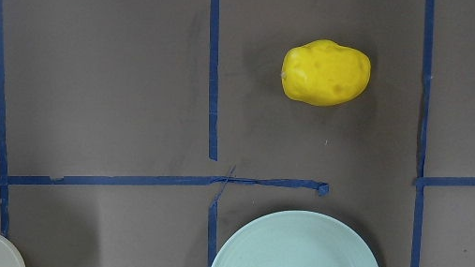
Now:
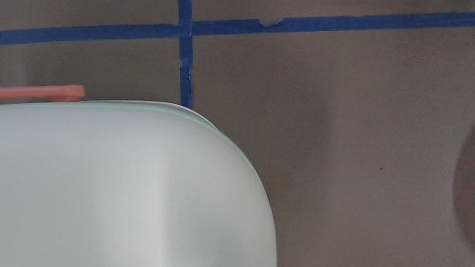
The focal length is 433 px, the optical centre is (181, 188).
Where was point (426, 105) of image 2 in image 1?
[158, 232]
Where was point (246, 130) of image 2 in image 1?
[44, 244]
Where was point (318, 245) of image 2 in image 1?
out of view
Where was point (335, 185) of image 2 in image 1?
out of view
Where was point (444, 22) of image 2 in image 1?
[165, 182]
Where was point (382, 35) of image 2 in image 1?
[126, 188]
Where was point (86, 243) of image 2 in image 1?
out of view
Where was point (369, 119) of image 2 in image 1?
[122, 240]
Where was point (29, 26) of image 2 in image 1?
out of view
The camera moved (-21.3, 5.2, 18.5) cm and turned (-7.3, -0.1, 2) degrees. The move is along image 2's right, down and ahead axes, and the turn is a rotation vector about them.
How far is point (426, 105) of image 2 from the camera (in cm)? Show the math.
Match in image 1: (158, 232)
Lens distortion: small
With the camera's turn undone = (158, 232) rotated by (7.3, 0.1, -2) degrees = (159, 177)
Shift in x = 159 - 426 = -267 px
Pixels from centre = 159 - 181 = -22 px
Depth = (focal length × move right - pixels from centre × move ahead) / shift = (433 × (-21.3) - (-22) × 18.5) / (-267) = (-9222.9 - (-407)) / (-267) = -8815.9 / (-267) = 33.0 cm
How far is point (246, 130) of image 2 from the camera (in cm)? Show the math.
Match in image 1: (44, 244)
Lens distortion: small
With the camera's turn undone = (44, 244) rotated by (7.3, 0.1, -2) degrees = (47, 193)
Shift in x = 47 - 246 = -199 px
Pixels from centre = 47 - 181 = -134 px
Depth = (focal length × move right - pixels from centre × move ahead) / shift = (433 × (-21.3) - (-134) × 18.5) / (-199) = (-9222.9 - (-2479)) / (-199) = -6743.9 / (-199) = 33.9 cm
